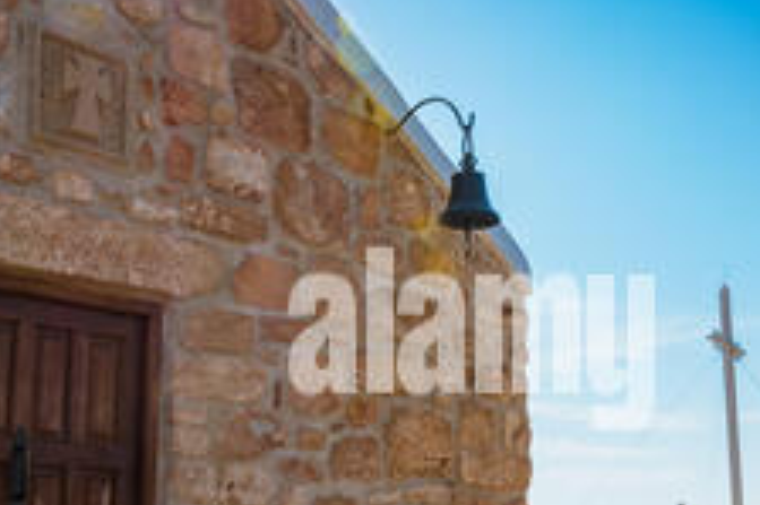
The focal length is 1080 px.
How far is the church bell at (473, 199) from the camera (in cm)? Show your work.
Edges: (469, 155), (469, 233)
Real span: about 37.2 cm
Span in the image = 233 - 155 = 78 px
Depth = focal length * real span / span in the image = 1080 * 37.2 / 78 = 515.1 cm
